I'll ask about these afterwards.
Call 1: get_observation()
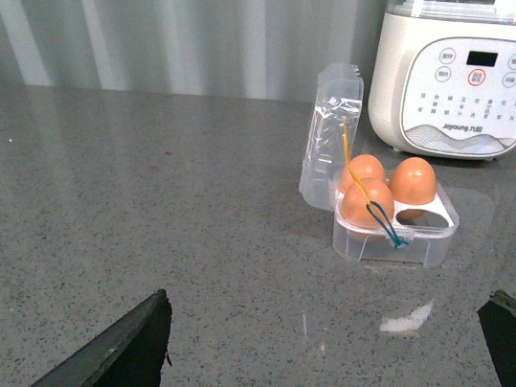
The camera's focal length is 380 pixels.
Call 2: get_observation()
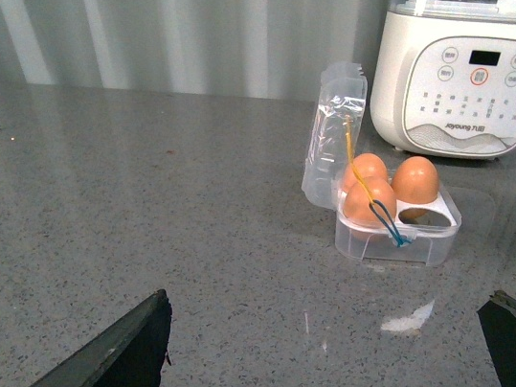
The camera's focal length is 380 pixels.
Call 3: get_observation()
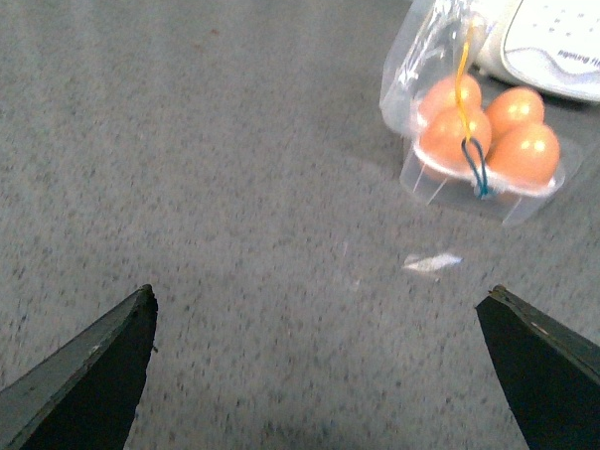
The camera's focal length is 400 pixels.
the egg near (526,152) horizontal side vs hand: Right
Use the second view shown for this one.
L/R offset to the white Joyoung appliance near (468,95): 19 cm to the right
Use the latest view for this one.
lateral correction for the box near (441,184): 10 cm to the right
